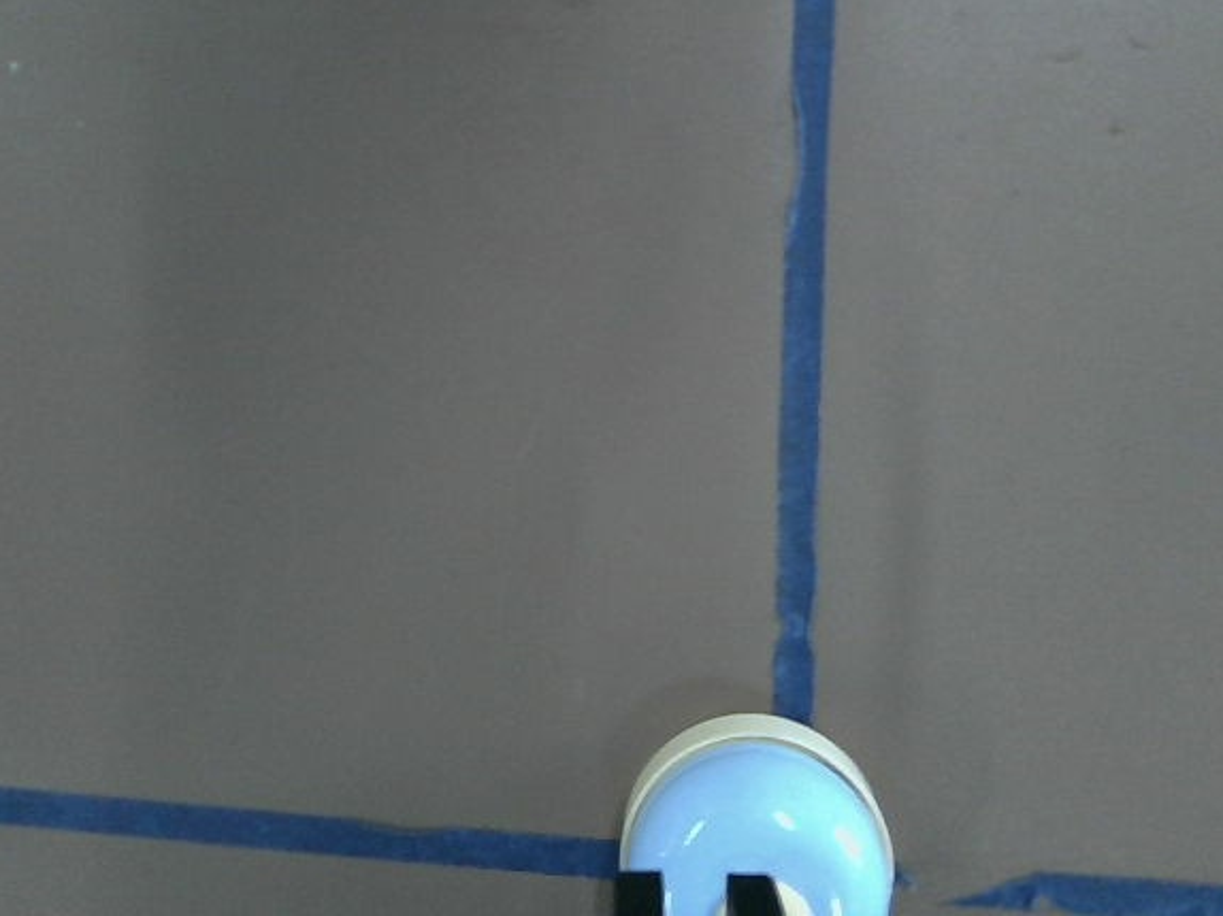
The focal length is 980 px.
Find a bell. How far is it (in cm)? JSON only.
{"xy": [753, 836], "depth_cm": 21.0}
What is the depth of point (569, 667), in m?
0.252
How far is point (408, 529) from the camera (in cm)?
25.7
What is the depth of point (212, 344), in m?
0.263
